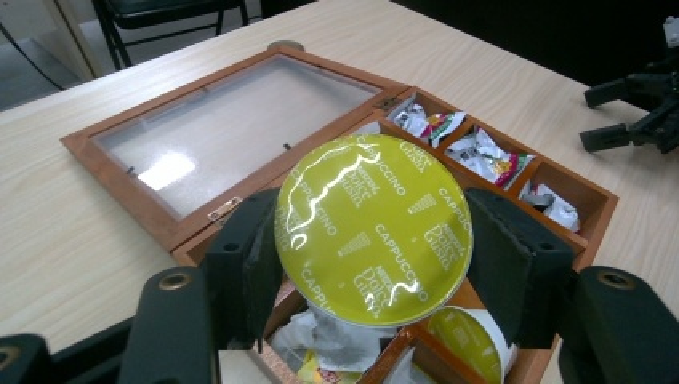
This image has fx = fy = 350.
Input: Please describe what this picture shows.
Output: A black gripper holds a round coffee capsule with a yellow-green top above an open, divided wooden box containing small wrapped packets and another capsule, on a light table with a dark chair behind it.
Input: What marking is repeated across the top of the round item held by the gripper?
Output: It has the word CAPPUCCINO printed on it repeatedly in white, along with a white logo.
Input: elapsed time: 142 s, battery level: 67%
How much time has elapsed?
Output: The elapsed time is 142 s.
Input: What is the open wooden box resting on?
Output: The open wooden box is resting on a light wood-coloured table.
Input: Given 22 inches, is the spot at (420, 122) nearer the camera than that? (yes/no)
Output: Yes
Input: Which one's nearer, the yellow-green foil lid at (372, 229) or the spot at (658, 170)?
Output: The yellow-green foil lid at (372, 229)
